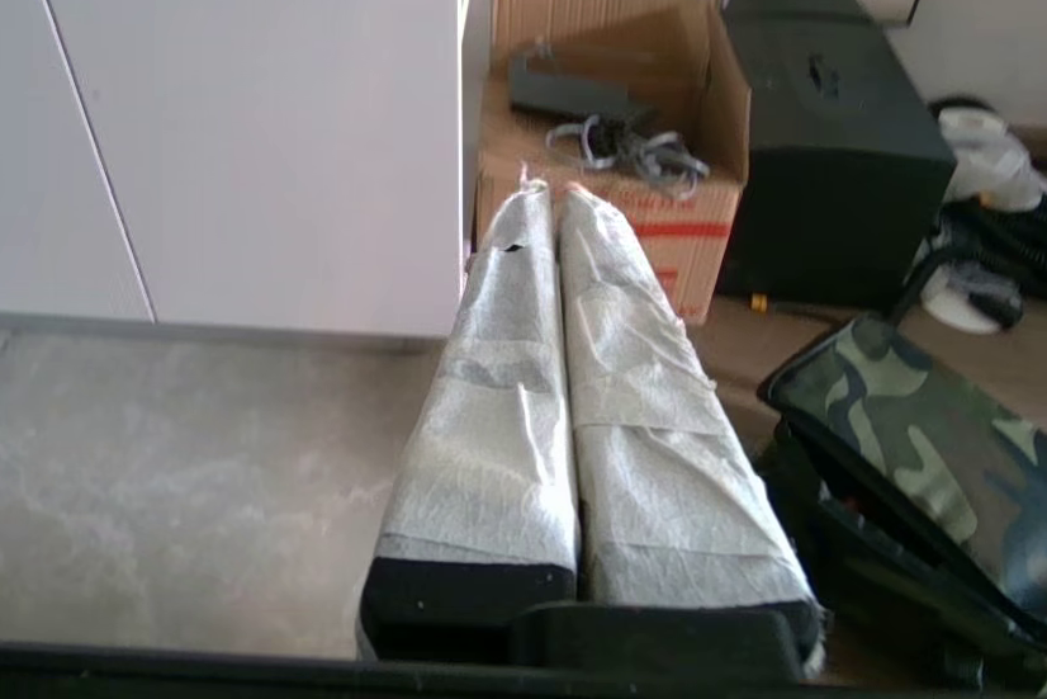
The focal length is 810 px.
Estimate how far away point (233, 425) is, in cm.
96.1
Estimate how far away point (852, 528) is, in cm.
69.3
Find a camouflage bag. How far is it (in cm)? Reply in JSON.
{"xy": [977, 544], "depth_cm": 66.8}
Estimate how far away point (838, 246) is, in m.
1.05
